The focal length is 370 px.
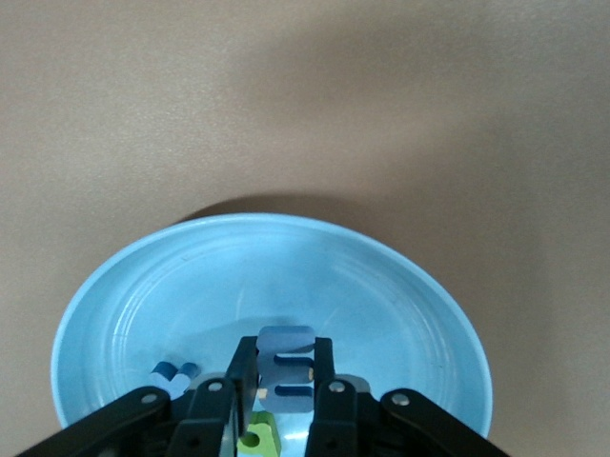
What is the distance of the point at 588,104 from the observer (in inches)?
5.57

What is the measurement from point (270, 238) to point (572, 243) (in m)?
0.132

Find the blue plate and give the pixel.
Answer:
(124, 314)

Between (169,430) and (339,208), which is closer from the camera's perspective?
(169,430)

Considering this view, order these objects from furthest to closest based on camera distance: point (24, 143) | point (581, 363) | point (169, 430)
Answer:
point (581, 363)
point (24, 143)
point (169, 430)

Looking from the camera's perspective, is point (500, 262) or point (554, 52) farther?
point (500, 262)

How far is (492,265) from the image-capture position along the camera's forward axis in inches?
6.54

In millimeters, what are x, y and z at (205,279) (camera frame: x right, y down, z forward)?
(-47, 22, 170)

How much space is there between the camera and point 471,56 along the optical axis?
0.452 feet

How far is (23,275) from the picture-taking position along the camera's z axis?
0.590ft

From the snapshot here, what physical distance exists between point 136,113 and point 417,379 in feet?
0.582

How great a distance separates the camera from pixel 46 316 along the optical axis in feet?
0.615

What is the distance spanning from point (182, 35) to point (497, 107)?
0.125 metres

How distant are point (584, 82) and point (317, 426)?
0.507 ft

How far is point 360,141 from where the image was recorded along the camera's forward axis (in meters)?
0.150

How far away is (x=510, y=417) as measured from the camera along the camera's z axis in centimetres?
19.6

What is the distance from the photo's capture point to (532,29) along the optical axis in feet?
0.439

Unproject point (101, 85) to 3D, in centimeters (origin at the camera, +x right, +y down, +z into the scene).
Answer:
(-8.3, -5.9, 14.8)
